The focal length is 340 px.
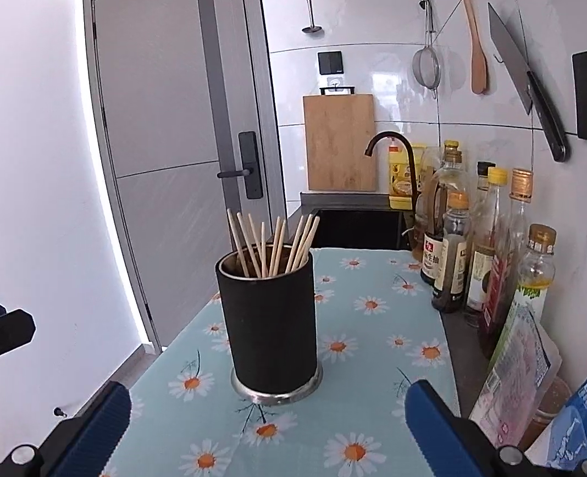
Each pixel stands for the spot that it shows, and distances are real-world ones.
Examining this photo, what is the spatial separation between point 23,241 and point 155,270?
2.363 ft

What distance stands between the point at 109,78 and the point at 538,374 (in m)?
1.799

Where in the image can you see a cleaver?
(527, 82)

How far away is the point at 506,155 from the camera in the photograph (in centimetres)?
48.0

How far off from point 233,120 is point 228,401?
45.80 inches

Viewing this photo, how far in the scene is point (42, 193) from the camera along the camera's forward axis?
1196 mm

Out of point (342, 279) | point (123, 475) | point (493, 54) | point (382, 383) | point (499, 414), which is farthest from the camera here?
point (342, 279)

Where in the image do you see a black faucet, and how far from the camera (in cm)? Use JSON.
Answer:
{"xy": [411, 167], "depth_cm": 103.0}

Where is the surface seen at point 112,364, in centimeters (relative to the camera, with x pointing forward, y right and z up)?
(158.2, -100.3, -67.0)

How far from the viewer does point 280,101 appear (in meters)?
1.215

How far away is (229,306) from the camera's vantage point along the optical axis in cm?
34.7

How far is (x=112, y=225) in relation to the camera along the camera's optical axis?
63.70 inches

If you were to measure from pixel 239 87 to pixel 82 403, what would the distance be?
5.486 ft

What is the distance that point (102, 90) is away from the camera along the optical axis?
1367mm

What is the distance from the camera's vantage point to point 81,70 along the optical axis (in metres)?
1.333

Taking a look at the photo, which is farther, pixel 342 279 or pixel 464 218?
pixel 342 279

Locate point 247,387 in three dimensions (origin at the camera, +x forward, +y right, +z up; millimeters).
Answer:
(378, -54, -179)

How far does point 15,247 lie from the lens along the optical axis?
1.059m

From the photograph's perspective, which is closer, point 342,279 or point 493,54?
point 493,54
